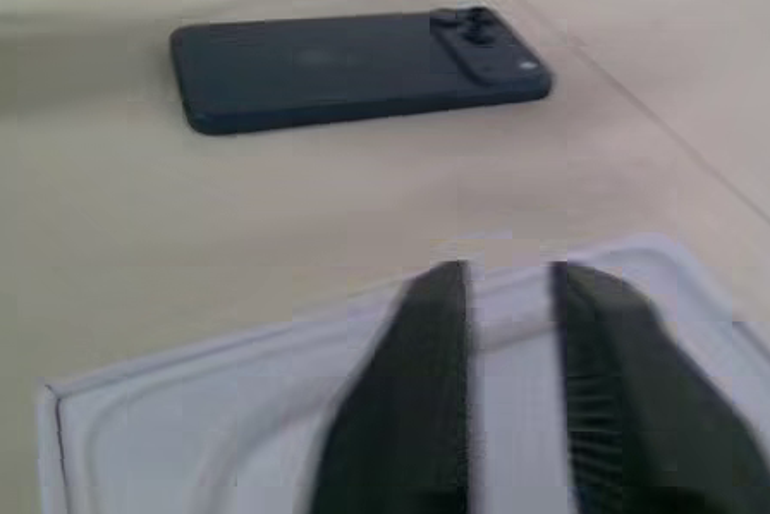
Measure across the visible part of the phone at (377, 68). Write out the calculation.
True size ≈ 15.7 cm
Edges: (178, 81), (538, 58)
Size in the image = √((538 − 178)² + (81 − 58)²) = 361 px
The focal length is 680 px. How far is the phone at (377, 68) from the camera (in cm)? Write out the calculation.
Distance from the camera = focal length × true size ÷ size in the image = 680 × 15.7 ÷ 361 = 29.6 cm
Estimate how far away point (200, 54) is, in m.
0.277
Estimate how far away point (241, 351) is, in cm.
17.4
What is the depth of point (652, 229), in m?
0.248
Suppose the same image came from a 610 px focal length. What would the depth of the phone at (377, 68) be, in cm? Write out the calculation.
Distance from the camera = focal length × true size ÷ size in the image = 610 × 15.7 ÷ 361 = 26.5 cm
